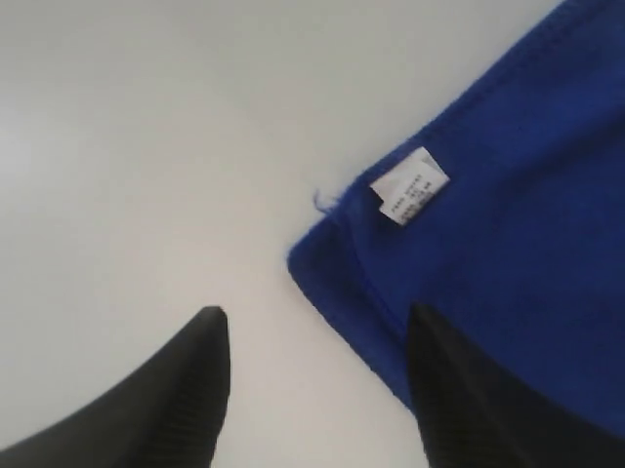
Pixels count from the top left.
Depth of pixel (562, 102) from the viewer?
approx. 188 mm

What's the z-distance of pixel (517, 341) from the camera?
approx. 192 mm

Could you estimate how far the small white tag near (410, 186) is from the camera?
approx. 198 mm

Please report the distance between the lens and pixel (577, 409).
approx. 193 mm

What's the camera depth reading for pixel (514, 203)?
approx. 189 mm

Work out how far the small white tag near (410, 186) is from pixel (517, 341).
approx. 74 mm

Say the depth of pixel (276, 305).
approx. 209 mm

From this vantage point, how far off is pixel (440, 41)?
approx. 196 mm

